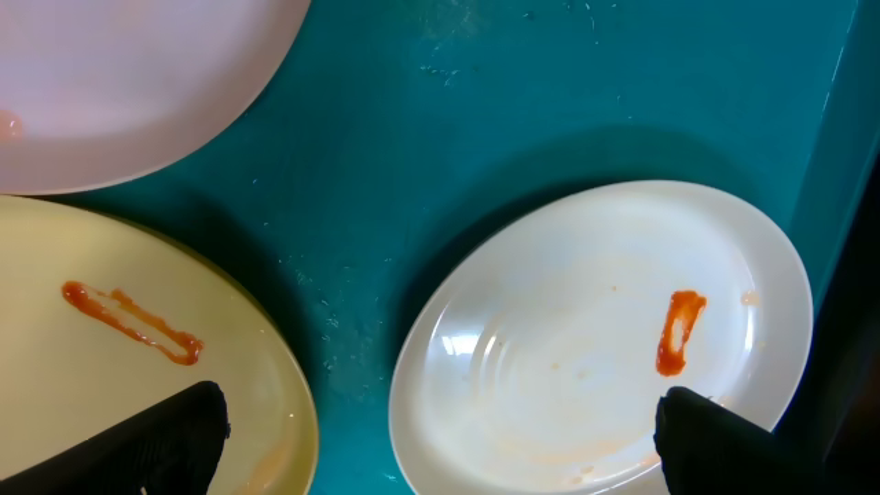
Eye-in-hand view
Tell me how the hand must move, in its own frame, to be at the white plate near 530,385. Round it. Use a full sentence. Move the gripper 4 cm right, 7 cm down and 8 cm forward.
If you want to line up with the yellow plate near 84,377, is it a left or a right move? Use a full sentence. To grasp the yellow plate near 84,377, the jaws have to slide left.
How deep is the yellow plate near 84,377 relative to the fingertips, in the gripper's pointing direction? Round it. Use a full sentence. The forward distance from the fingertips along the tool axis to the yellow plate near 84,377 is 6 cm.
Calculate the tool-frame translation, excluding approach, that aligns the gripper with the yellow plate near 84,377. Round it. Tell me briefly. Go 14 cm left and 5 cm down.
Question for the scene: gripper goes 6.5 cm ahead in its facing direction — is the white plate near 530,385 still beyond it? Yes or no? Yes.
